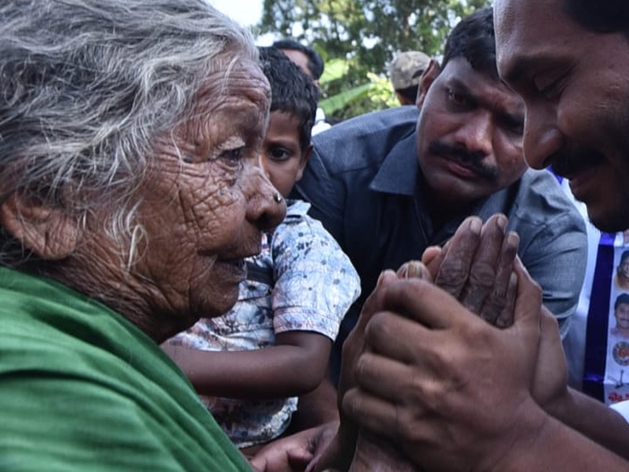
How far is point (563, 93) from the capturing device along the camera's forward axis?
2.00m

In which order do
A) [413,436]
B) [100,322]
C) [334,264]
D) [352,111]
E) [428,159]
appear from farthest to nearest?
[352,111], [428,159], [334,264], [413,436], [100,322]

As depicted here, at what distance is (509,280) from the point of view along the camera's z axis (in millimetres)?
1845

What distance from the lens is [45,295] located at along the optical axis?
1375 millimetres

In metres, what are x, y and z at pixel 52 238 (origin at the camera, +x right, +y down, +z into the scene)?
(-0.45, 0.00, 1.47)

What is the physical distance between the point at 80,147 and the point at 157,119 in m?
0.16

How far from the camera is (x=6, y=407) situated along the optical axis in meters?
1.05

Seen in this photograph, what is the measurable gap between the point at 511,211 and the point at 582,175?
1.43m

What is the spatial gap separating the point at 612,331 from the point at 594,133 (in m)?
2.25

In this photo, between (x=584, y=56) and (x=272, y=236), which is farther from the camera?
(x=272, y=236)

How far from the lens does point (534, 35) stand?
78.8 inches

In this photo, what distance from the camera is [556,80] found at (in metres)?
2.01

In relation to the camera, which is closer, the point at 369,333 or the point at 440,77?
the point at 369,333

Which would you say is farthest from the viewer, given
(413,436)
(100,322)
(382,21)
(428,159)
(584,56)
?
(382,21)

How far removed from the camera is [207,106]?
5.29 ft

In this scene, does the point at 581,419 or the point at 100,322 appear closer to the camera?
the point at 100,322

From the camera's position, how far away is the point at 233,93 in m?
1.66

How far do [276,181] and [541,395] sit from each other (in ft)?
5.38

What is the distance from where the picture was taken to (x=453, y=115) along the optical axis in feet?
11.1

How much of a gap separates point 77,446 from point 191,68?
766 mm

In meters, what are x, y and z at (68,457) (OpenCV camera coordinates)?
(-0.30, 0.27, 1.06)

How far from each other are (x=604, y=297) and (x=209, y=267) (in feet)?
9.38

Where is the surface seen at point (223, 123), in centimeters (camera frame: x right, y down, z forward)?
(-18, -22, 165)
